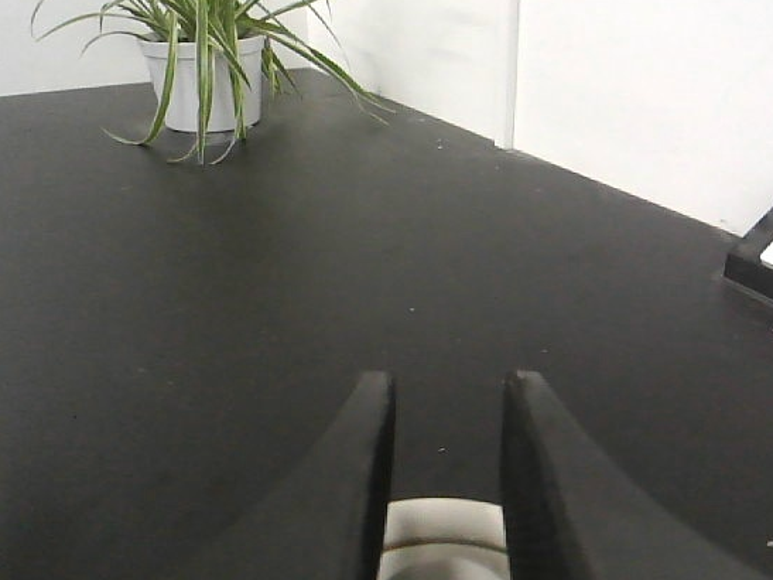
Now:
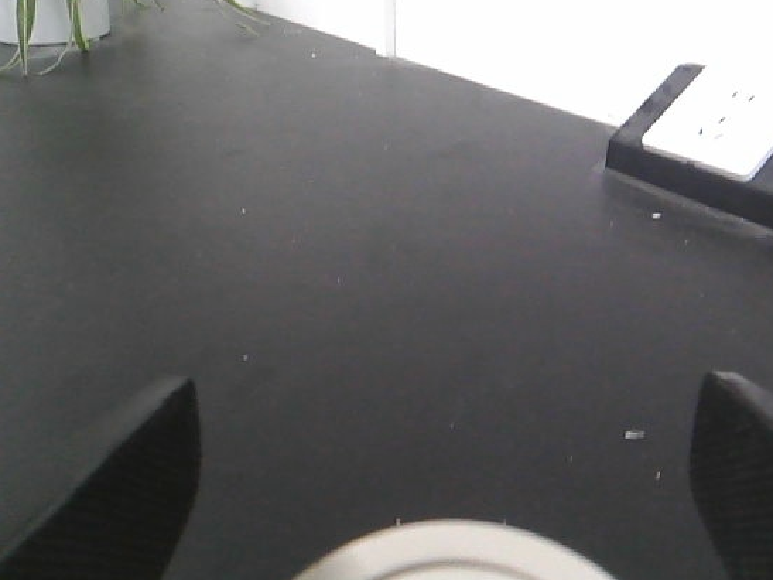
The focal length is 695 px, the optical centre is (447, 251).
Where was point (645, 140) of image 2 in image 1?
[763, 257]
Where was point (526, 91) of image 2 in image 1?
[640, 191]
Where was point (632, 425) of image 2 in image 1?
[772, 535]
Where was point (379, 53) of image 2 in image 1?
[497, 144]
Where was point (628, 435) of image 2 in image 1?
[770, 543]
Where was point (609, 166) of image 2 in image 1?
[728, 276]
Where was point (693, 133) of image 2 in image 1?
out of view
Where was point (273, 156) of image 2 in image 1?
[424, 254]
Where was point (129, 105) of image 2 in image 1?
[294, 198]
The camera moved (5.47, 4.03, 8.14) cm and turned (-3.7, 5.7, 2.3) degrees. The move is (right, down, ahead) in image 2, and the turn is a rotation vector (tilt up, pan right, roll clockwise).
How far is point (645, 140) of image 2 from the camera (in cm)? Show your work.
Match in image 1: (763, 257)
Lens distortion: small
Without the rotation = (763, 257) rotated by (3.7, -5.7, -2.3) degrees = (683, 202)
Disparity in y = 202 - 140 = 62 px
Pixels from centre = 202 - 251 = -49 px
Depth = (focal length * move down - pixels from centre * move ahead) / disparity = (695 * 4.03 - (-49) * 8.14) / 62 = (2800.85 - (-398.86)) / 62 = 3199.71 / 62 = 51.6 cm
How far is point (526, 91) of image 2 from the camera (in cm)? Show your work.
Match in image 1: (640, 191)
Lens distortion: small
Without the rotation = (640, 191) rotated by (3.7, -5.7, -2.3) degrees = (565, 141)
Disparity in y = 141 - 91 = 50 px
Pixels from centre = 141 - 251 = -110 px
Depth = (focal length * move down - pixels from centre * move ahead) / disparity = (695 * 4.03 - (-110) * 8.14) / 50 = (2800.85 - (-895.4)) / 50 = 3696.25 / 50 = 73.9 cm
